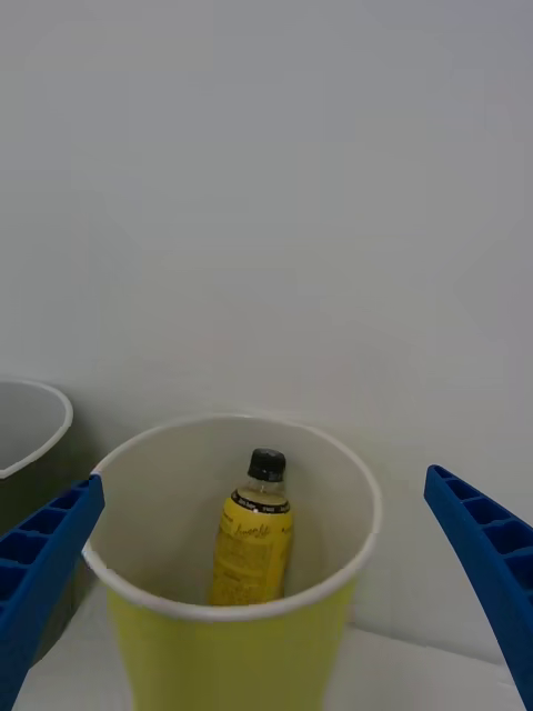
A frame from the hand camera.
(1) gripper aperture needed for the black cap?
[A] 2.7cm [B] 4.5cm
Solution: [A] 2.7cm
(2) Can you measure the yellow bottle at [254, 537] to the black cap at [263, 464]?
[A] 5.4cm [B] 7.8cm
Solution: [A] 5.4cm
